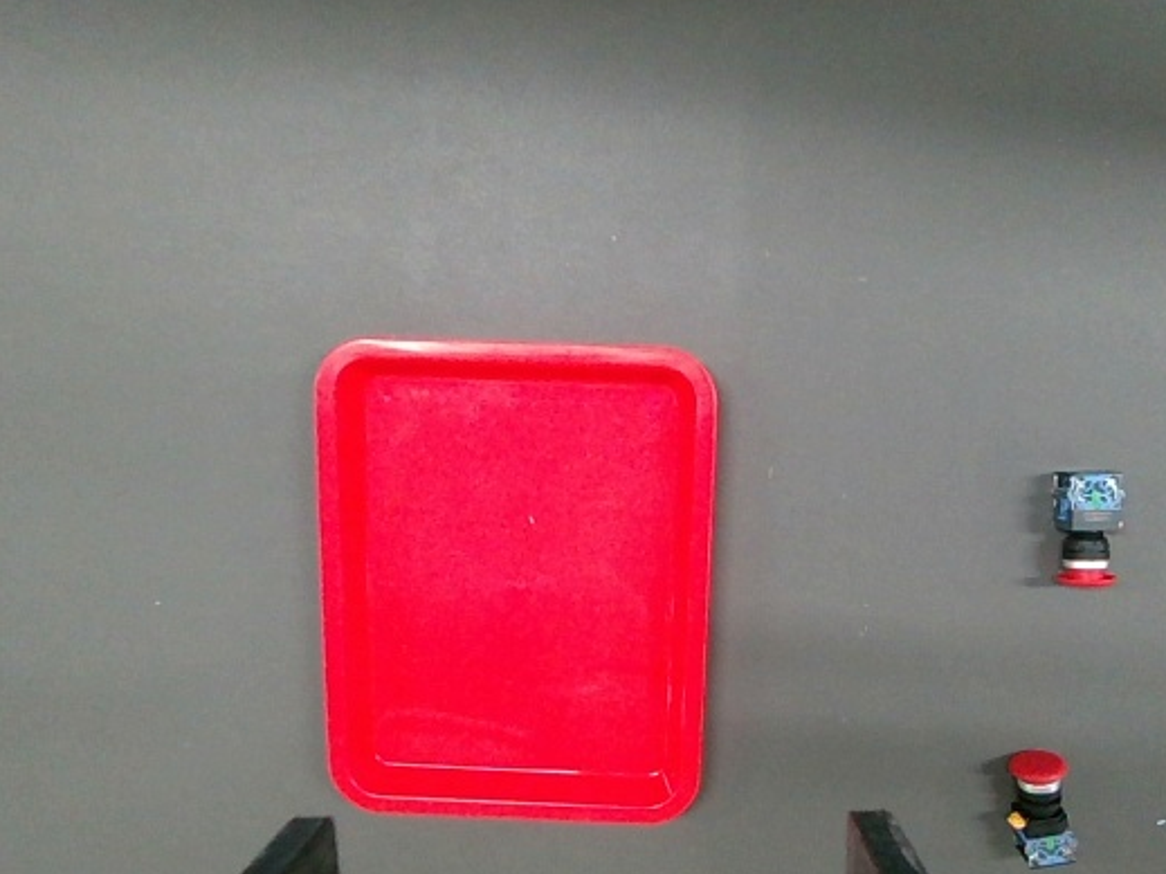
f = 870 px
Looking at the red tray, how wide is it?
A) 10.6 in
B) 7.4 in
=> A
please estimate depth for the red tray
A) 11.8 in
B) 24.4 in
=> B
